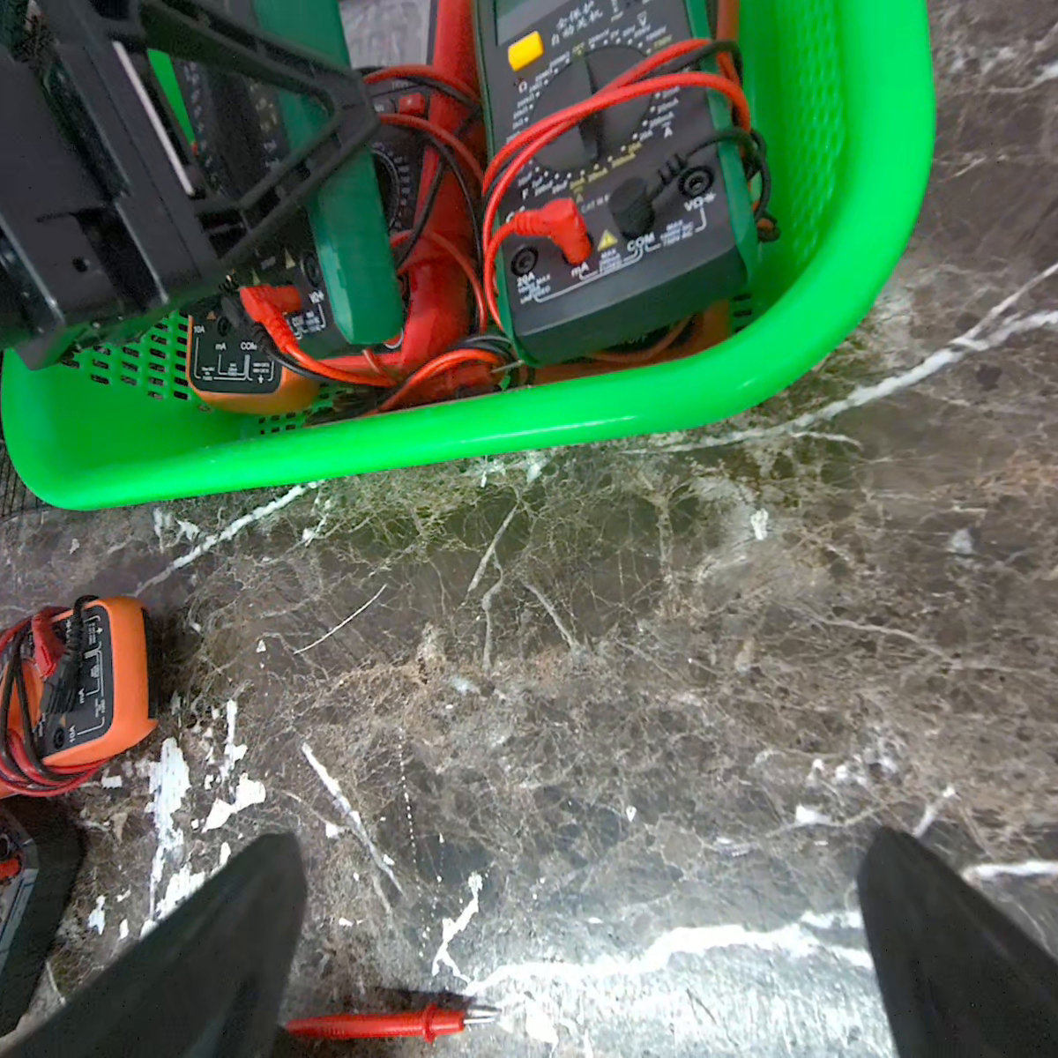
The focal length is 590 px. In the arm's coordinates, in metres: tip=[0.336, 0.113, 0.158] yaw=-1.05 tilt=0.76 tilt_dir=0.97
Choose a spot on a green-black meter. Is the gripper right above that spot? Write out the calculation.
Green-black meter: at (611, 183)
Going straight down, the gripper lands at: (727, 753)
Error right in the image ~ -0.012 m
Error up in the image ~ 0.162 m
Image right, in the arm's axes = (cos(yaw), sin(yaw)) = (cos(-1.05), sin(-1.05)) = (0.498, -0.867)
Image up, in the arm's axes = (-sin(yaw), cos(yaw)) = (0.867, 0.498)
Move = error right * image right + error up * image up = -0.012 * (0.498, -0.867) + 0.162 * (0.867, 0.498) = (0.134, 0.091) m
Target = tip + move = (0.336, 0.113) + (0.134, 0.091) = (0.470, 0.204) m
Distance to move = sqrt(0.134**2 + 0.091**2) = 0.162 m
Lined up (within 0.02 m)? 0.162 >= 0.02, so no
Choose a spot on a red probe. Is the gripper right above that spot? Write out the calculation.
Red probe: at (398, 1020)
Going straight down, the gripper lands at: (727, 753)
Error right in the image ~ -0.144 m
Error up in the image ~ -0.110 m
Image right, in the arm's axes = (cos(yaw), sin(yaw)) = (cos(-1.05), sin(-1.05)) = (0.498, -0.867)
Image up, in the arm's axes = (-sin(yaw), cos(yaw)) = (0.867, 0.498)
Move = error right * image right + error up * image up = -0.144 * (0.498, -0.867) + (-0.110) * (0.867, 0.498) = (-0.167, 0.070) m
Target = tip + move = (0.336, 0.113) + (-0.167, 0.070) = (0.169, 0.183) m
Distance to move = sqrt((-0.167)**2 + 0.070**2) = 0.181 m
Lined up (within 0.02 m)? 0.181 >= 0.02, so no
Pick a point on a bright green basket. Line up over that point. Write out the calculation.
Bright green basket: at (563, 412)
Going straight down, the gripper lands at: (727, 753)
Error right in the image ~ -0.024 m
Error up in the image ~ 0.093 m
Image right, in the arm's axes = (cos(yaw), sin(yaw)) = (cos(-1.05), sin(-1.05)) = (0.498, -0.867)
Image up, in the arm's axes = (-sin(yaw), cos(yaw)) = (0.867, 0.498)
Move = error right * image right + error up * image up = -0.024 * (0.498, -0.867) + 0.093 * (0.867, 0.498) = (0.069, 0.067) m
Target = tip + move = (0.336, 0.113) + (0.069, 0.067) = (0.405, 0.180) m
Distance to move = sqrt(0.069**2 + 0.067**2) = 0.096 m
Lined up before moving (within 0.02 m)? 0.096 >= 0.02, so no
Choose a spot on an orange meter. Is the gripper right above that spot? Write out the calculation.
Orange meter: at (30, 696)
Going straight down, the gripper lands at: (727, 753)
Error right in the image ~ -0.370 m
Error up in the image ~ 0.012 m
Image right, in the arm's axes = (cos(yaw), sin(yaw)) = (cos(-1.05), sin(-1.05)) = (0.498, -0.867)
Image up, in the arm's axes = (-sin(yaw), cos(yaw)) = (0.867, 0.498)
Move = error right * image right + error up * image up = -0.370 * (0.498, -0.867) + 0.012 * (0.867, 0.498) = (-0.174, 0.327) m
Target = tip + move = (0.336, 0.113) + (-0.174, 0.327) = (0.162, 0.440) m
Distance to move = sqrt((-0.174)**2 + 0.327**2) = 0.370 m
Lined up (within 0.02 m)? 0.370 >= 0.02, so no
